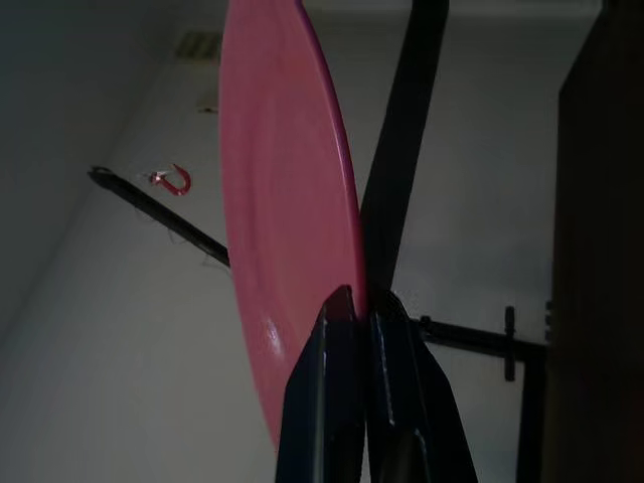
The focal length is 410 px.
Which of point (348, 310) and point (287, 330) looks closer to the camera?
point (348, 310)

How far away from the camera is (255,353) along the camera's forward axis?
0.215 metres

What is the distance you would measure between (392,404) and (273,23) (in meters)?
0.112

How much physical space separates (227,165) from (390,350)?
0.170 m

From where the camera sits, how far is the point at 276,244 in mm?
185

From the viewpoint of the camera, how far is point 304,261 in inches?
6.07

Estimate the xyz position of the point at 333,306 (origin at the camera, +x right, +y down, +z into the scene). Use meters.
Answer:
(0.002, 0.014, 0.087)

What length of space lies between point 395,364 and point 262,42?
0.122m

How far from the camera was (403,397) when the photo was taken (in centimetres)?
6.9

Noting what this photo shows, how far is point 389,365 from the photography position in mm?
74

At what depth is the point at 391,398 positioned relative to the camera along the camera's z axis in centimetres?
6.9

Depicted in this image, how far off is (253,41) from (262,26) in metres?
0.018

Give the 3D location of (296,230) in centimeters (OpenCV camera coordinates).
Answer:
(-1.1, -0.3, 15.7)

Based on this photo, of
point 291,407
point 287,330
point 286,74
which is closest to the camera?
point 291,407

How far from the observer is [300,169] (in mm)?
140

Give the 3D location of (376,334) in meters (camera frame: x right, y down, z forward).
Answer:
(0.010, 0.019, 0.080)

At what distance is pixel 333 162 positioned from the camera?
97 millimetres

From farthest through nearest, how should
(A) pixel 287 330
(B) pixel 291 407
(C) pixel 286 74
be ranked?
1. (A) pixel 287 330
2. (C) pixel 286 74
3. (B) pixel 291 407

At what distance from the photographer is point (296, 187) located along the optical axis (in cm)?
14.9

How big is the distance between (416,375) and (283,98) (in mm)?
105

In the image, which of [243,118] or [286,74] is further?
[243,118]

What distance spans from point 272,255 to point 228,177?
0.198ft
